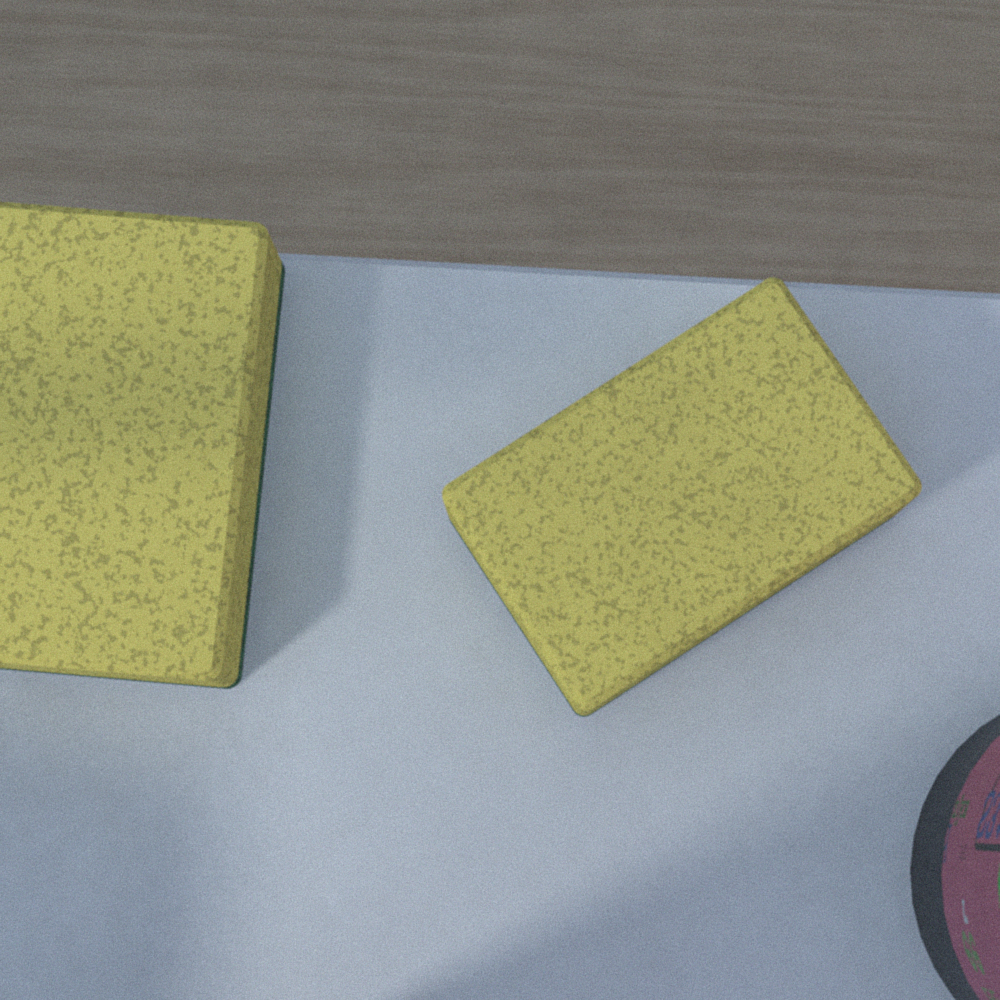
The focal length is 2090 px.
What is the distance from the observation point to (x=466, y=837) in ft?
1.599

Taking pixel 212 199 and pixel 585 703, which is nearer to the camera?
pixel 585 703

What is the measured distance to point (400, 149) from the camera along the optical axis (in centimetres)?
120.4

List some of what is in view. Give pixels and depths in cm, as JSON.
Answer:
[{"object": "sponge", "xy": [679, 495], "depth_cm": 46.2}]

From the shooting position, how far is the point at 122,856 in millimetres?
489

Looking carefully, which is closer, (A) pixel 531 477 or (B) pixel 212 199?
(A) pixel 531 477

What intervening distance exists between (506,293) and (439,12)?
29.44 inches

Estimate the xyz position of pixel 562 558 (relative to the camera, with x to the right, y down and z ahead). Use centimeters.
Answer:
(1.4, 1.3, 46.0)

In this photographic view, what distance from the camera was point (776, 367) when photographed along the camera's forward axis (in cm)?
46.6

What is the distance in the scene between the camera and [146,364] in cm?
47.1

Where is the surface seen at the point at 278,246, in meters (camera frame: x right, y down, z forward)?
(-0.127, -0.145, 1.197)

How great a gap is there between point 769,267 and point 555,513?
29.63 inches

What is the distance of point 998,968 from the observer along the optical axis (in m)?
0.400

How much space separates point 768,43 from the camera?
1.209 m

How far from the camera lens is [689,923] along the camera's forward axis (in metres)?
0.483

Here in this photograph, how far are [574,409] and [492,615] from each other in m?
0.059

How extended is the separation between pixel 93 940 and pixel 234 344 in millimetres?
143

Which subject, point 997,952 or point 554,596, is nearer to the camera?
point 997,952
